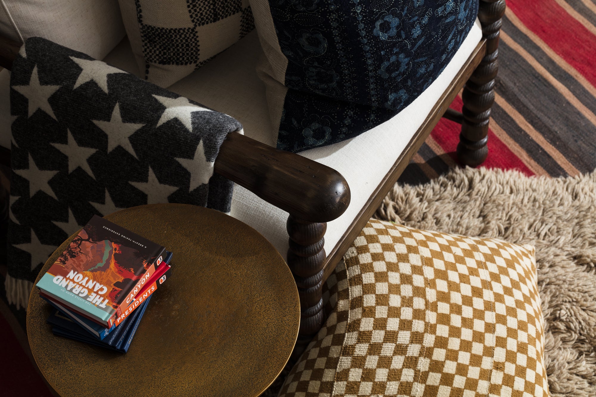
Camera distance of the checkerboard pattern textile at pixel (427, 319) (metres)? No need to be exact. around 1.66 metres
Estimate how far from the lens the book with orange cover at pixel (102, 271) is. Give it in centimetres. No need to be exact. around 134 centimetres
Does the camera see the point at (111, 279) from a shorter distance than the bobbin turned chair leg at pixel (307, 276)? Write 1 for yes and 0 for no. 1
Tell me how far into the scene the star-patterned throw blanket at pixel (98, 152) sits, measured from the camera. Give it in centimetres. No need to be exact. around 157 centimetres
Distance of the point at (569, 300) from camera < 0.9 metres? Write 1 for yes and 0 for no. 0
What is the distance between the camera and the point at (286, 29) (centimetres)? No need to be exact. around 150 centimetres
